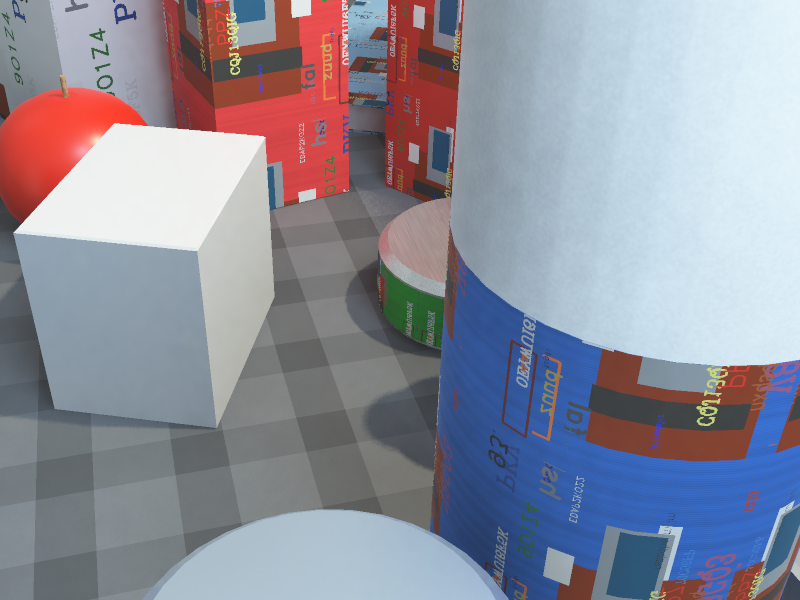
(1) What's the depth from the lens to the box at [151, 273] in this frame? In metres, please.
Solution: 0.334
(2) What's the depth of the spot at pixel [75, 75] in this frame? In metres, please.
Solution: 0.515
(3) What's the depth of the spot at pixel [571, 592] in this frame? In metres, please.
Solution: 0.200
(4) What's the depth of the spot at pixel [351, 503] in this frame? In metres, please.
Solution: 0.342
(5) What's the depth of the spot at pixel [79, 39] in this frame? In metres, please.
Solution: 0.508
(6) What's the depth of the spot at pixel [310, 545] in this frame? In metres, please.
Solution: 0.185
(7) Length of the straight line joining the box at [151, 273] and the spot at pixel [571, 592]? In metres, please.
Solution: 0.193
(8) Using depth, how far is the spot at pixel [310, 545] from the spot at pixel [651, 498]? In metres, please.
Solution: 0.065
